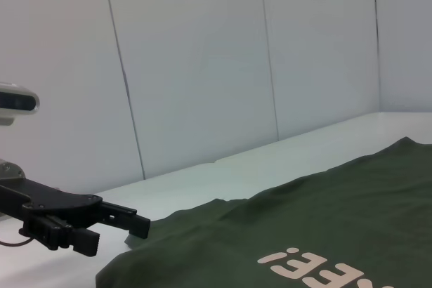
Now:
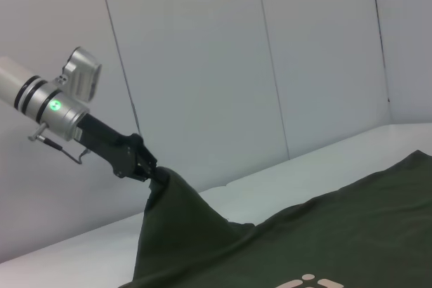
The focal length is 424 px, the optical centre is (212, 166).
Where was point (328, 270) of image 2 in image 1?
[313, 244]
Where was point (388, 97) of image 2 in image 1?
[380, 84]
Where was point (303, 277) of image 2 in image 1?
[287, 250]
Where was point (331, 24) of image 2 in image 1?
[330, 7]
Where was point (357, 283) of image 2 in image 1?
[342, 258]
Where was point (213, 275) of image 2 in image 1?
[198, 244]
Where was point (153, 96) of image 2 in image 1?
[146, 67]
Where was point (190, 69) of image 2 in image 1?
[184, 42]
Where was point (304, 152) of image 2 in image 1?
[294, 134]
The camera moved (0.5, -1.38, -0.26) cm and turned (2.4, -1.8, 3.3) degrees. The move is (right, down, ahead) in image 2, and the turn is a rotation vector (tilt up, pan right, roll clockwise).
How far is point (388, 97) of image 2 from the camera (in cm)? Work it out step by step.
In image 1: (380, 84)
Lens distortion: small
With the camera's turn undone = (380, 84) rotated by (-2.4, 1.8, -3.3) degrees = (390, 91)
Shift in y = 91 − 97 = -6 px, too small to triangulate
Depth ≈ 131.7 cm
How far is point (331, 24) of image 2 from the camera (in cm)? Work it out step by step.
In image 1: (330, 7)
Lens distortion: small
With the camera's turn undone = (330, 7) rotated by (-2.4, 1.8, -3.3) degrees = (334, 19)
Shift in y = 19 − 24 = -5 px, too small to triangulate
Depth ≈ 118.9 cm
